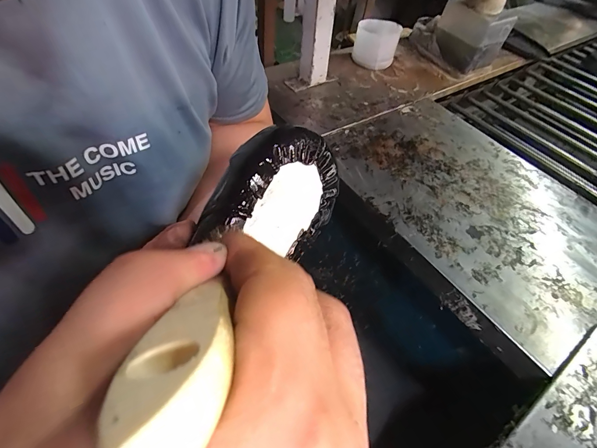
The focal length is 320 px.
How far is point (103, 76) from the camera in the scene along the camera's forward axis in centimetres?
20.1

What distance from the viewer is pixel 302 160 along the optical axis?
0.632 ft

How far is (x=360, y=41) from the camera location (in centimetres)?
68.7

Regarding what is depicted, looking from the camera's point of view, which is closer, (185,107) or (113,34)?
(113,34)

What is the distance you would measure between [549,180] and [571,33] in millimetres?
930

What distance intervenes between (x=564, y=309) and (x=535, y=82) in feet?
2.674

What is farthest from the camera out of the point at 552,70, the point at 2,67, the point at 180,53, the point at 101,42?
the point at 552,70

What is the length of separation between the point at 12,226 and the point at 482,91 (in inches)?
37.09

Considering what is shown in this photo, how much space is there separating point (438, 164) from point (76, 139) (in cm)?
48.3

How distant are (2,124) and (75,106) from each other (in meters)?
0.037

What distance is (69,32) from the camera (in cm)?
17.9

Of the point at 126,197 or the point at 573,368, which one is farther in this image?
the point at 573,368

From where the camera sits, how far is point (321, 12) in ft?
1.741

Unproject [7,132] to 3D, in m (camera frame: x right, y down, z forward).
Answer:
(-0.159, -0.050, 0.175)

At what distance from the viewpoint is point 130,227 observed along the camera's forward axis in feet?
0.925

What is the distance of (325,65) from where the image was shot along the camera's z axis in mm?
611

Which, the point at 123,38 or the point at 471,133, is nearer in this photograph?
the point at 123,38

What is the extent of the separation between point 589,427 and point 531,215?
0.875 feet

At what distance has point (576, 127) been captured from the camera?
27.87 inches

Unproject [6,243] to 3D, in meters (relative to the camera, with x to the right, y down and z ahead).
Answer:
(-0.180, 0.012, 0.198)

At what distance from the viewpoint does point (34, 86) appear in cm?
17.7

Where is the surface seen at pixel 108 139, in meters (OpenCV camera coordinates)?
(-0.129, -0.058, 0.218)

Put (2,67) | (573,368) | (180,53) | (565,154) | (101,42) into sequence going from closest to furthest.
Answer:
(2,67), (101,42), (180,53), (573,368), (565,154)
